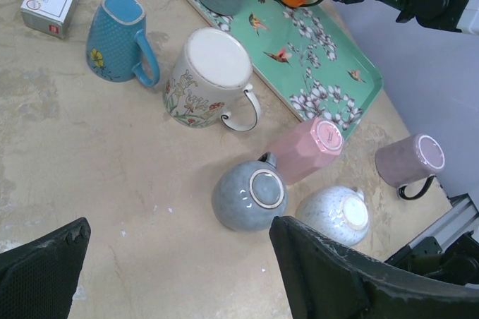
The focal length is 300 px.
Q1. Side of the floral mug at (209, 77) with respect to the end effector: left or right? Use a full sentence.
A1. Relative to my fingers, the floral mug at (209, 77) is on my right.

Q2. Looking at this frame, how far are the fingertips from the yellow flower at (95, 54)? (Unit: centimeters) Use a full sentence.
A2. The distance separating the yellow flower at (95, 54) from the fingertips is 35.7 centimetres.

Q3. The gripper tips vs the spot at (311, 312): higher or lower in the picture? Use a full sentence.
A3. In the picture, the gripper tips appear higher than the spot at (311, 312).

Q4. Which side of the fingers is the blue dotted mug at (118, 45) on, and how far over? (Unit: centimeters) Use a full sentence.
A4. To line the gripper up with the blue dotted mug at (118, 45), it needs to move 10.3 centimetres left.

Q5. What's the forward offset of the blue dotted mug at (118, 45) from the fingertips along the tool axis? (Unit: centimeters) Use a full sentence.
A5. Measured along the approach axis, the fingertips are short of the blue dotted mug at (118, 45) by 30.9 centimetres.

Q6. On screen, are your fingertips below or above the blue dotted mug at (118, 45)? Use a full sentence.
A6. In the shot, the fingertips are below the blue dotted mug at (118, 45).

